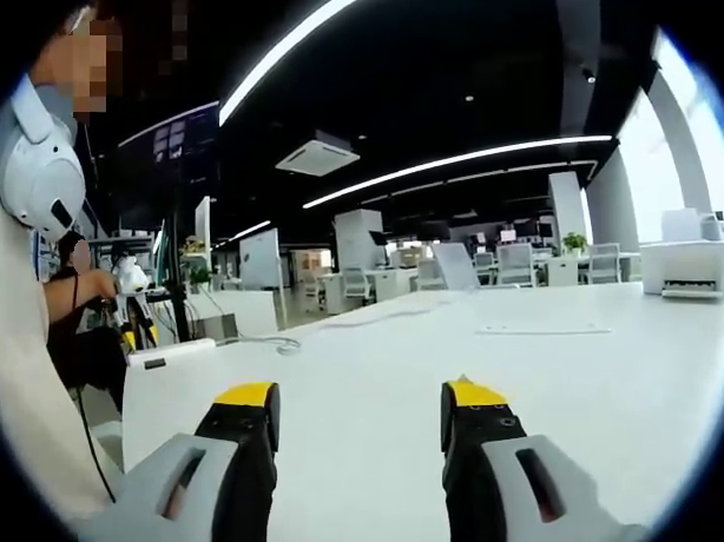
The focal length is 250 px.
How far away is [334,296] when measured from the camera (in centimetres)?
441.0

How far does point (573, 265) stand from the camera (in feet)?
6.764

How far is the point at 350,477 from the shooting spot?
13.6 cm

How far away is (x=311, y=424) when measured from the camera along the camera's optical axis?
0.212 meters

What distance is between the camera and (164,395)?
0.232 metres

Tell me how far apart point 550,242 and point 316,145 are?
4.877 meters

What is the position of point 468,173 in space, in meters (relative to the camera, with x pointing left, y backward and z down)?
(-2.156, -4.422, -1.967)

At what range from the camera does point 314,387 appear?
298mm

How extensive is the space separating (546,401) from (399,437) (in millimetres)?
158

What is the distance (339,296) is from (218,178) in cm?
369.8

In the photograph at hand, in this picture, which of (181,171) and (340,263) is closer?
(181,171)

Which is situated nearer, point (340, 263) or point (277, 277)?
point (277, 277)

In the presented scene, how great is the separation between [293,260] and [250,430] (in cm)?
503.3

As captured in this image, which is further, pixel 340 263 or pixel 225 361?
pixel 340 263

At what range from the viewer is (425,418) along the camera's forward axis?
20.6 cm

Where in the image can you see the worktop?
(573, 375)

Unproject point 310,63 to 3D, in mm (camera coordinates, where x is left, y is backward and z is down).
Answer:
(461, -1631, -1893)

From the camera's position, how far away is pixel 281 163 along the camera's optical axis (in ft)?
10.270
